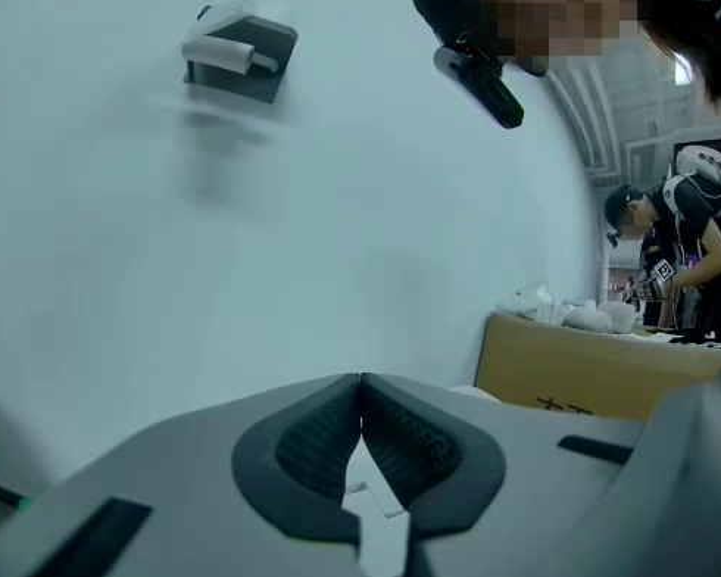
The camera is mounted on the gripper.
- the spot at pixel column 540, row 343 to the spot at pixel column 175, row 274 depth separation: 0.223 m
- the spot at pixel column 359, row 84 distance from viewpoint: 0.382 m
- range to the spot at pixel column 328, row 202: 0.396 m
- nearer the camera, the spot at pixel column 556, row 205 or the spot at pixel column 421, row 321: the spot at pixel column 421, row 321
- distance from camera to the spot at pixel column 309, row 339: 0.417 m
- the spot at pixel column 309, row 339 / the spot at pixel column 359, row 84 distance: 0.563 m
